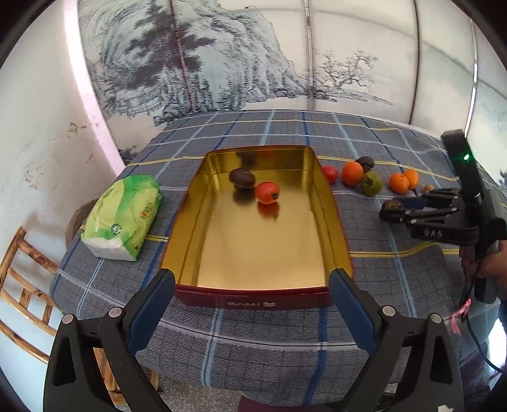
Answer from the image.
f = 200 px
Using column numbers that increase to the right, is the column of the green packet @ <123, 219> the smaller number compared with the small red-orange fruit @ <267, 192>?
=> Yes
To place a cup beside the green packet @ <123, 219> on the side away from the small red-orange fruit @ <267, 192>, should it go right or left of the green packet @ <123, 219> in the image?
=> Left
